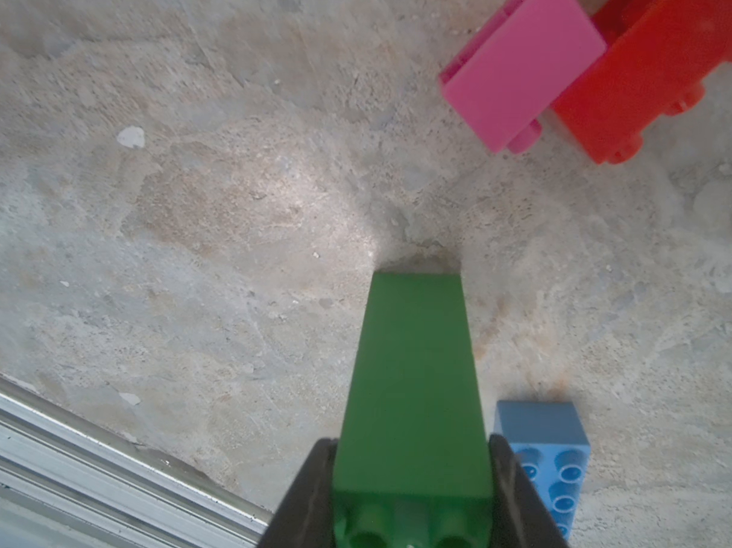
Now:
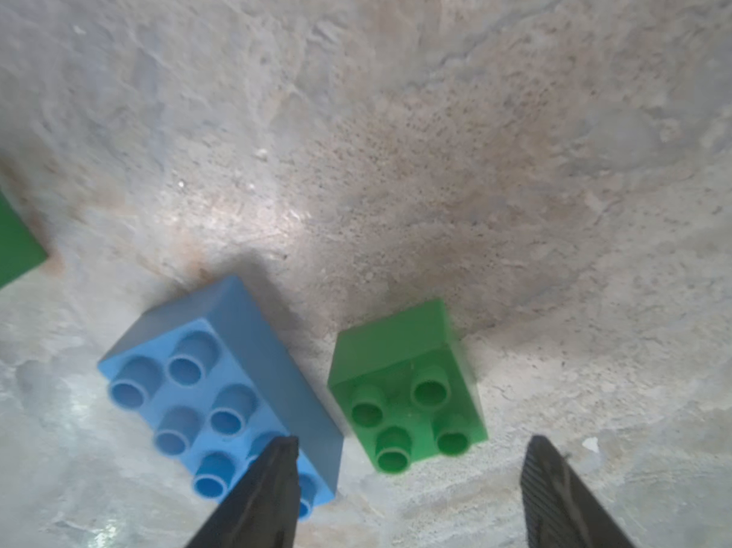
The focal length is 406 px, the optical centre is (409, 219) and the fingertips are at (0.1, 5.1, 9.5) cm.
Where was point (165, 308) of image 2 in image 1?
[519, 405]
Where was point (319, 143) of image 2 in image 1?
[677, 369]
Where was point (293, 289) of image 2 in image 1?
[597, 425]
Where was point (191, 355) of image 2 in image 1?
[580, 467]
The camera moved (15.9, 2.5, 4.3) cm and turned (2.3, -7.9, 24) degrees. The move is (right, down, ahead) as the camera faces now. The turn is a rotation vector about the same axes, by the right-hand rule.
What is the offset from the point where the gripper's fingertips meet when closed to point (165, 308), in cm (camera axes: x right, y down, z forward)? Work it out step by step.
Match in image 1: (519, 405)
Lens distortion: small
With the camera's turn undone = (519, 405) rotated by (-2.3, 7.9, -24) degrees = (660, 359)
Disparity in x = 660 − 165 = 495 px
Pixels from centre = 660 − 409 = 251 px
Depth = (focal length × move right − pixels from centre × move ahead) / disparity = (406 × 15.9 − 251 × 4.3) / 495 = (6455.4 − 1079.3) / 495 = 5376.1 / 495 = 10.9 cm
Right of the camera ≈ -6.5 cm
Down from the camera ≈ 2.2 cm
From the fingertips = (right, down, depth) − fingertips = (-6.5, 2.2, 10.9) − (0.1, 5.1, 9.5) = (-6.6, -2.9, 1.4) cm
Between the fingers? no
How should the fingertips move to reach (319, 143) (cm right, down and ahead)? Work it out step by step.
Match in image 1: (677, 369)
Lens distortion: small
With the camera's turn undone = (677, 369) rotated by (-2.3, 7.9, -24) degrees = (817, 255)
Disparity in x = 817 − 319 = 498 px
Pixels from centre = 817 − 409 = 408 px
Depth = (focal length × move right − pixels from centre × move ahead) / disparity = (406 × 15.9 − 408 × 4.3) / 498 = (6455.4 − 1754.4) / 498 = 4701 / 498 = 9.4 cm
Right of the camera = (x − centre x) × depth / focal length = (319 − 409) × 9.4 / 406 = -2.1 cm
Down from the camera = (y − centre y) × depth / focal length = (143 − 219) × 9.4 / 406 = -1.8 cm
From the fingertips = (right, down, depth) − fingertips = (-2.1, -1.8, 9.4) − (0.1, 5.1, 9.5) = (-2.2, -6.9, -0.1) cm
Between the fingers? no
